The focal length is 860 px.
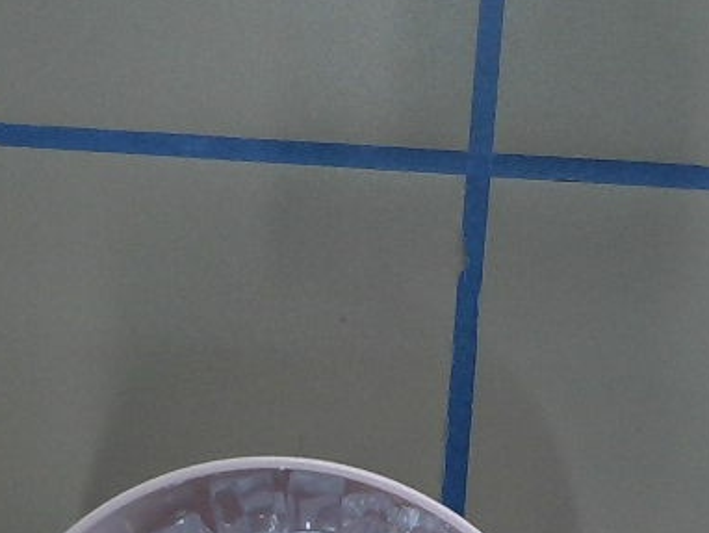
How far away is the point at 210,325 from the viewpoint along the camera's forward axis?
1.197ft

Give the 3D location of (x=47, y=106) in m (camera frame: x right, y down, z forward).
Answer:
(-0.134, -0.070, 0.377)

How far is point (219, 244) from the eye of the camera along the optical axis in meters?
0.37

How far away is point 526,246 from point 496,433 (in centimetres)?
7.8

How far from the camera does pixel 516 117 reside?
0.36 m

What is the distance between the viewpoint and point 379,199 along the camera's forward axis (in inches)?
14.20

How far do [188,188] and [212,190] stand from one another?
11 mm

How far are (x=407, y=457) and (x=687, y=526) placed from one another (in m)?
0.12

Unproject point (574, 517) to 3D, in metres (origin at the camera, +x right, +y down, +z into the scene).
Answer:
(0.089, 0.101, 0.346)

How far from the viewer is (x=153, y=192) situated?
0.37 meters

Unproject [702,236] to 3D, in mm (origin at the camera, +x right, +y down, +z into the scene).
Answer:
(141, -12, 347)

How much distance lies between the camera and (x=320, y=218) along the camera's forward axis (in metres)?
0.36

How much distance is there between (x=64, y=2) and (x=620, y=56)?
241 millimetres

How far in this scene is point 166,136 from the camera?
0.37 metres

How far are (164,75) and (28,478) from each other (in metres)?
0.18

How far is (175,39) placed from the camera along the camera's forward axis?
37.3cm

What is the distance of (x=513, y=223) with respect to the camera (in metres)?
0.35

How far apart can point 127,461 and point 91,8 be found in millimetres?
197

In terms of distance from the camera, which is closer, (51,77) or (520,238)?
(520,238)
